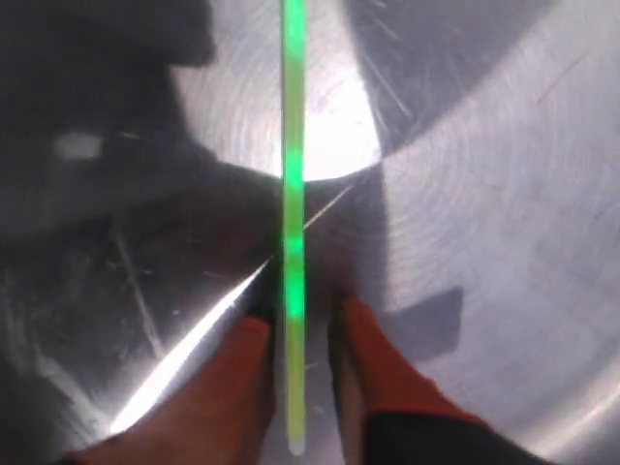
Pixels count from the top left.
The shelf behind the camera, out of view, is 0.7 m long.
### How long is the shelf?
The shelf is 0.7 m long.

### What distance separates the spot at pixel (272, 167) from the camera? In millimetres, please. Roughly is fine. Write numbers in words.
one hundred twelve millimetres

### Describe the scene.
A close-up view shows a shiny, scratched grey surface with bright reflections and dark shadows. A thin bright green strip or line runs vertically near the middle. Blurry reddish-orange and black gripper fingers reach in from the bottom edge.

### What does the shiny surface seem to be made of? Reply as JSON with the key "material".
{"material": "metal"}

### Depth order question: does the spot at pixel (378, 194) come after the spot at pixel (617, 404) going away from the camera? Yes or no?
no

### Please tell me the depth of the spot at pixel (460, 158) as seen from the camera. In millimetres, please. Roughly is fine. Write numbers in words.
one hundred seventeen millimetres

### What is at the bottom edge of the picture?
Those are the blurry reddish-orange and black fingers of a gripper.

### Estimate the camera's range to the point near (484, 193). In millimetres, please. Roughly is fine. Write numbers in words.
one hundred twenty millimetres

